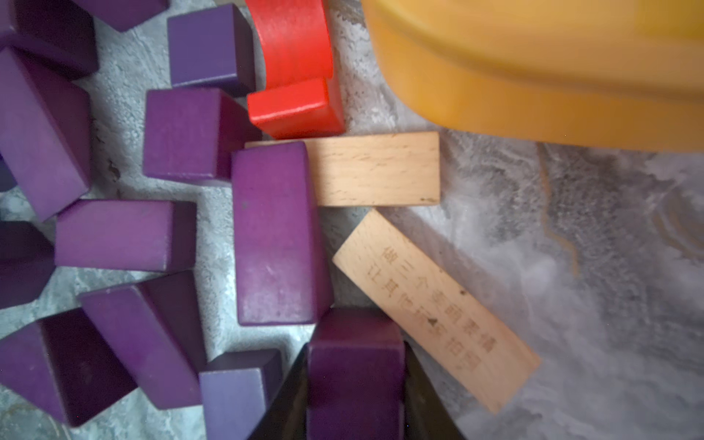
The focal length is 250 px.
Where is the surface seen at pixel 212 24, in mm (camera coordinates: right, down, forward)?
(-57, -72, 100)

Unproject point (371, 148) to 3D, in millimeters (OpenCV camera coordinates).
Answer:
(7, -23, 91)

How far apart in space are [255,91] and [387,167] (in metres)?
0.071

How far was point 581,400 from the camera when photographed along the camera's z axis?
9.4cm

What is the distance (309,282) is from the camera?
0.273 ft

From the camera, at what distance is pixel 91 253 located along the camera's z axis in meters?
0.108

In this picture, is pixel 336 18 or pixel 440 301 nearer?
pixel 440 301

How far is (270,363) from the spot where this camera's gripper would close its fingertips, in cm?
3.6

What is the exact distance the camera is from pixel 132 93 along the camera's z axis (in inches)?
4.84

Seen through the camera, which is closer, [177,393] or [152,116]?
[152,116]

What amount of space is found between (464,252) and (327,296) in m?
0.057

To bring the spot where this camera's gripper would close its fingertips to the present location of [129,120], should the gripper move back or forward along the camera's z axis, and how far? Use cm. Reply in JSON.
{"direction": "forward", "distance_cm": 2.8}

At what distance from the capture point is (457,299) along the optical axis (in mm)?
87

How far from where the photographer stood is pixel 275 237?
8.6 cm

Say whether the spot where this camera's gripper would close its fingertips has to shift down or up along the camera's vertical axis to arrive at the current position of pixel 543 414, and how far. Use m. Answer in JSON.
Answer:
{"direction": "down", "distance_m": 0.021}

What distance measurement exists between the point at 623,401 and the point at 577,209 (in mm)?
68

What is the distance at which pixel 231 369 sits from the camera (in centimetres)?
10.0

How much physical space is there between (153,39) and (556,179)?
19.1cm

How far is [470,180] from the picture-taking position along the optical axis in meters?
0.100

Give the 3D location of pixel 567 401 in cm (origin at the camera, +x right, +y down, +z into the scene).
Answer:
(8.2, 6.6, 9.4)

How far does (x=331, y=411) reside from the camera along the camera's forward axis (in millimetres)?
73

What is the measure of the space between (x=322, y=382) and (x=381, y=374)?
1.7 centimetres

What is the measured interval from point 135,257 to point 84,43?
4.06 inches

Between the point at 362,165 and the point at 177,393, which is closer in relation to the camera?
the point at 362,165

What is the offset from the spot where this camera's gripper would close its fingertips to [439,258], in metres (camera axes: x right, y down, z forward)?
(0.035, -0.034, 0.006)
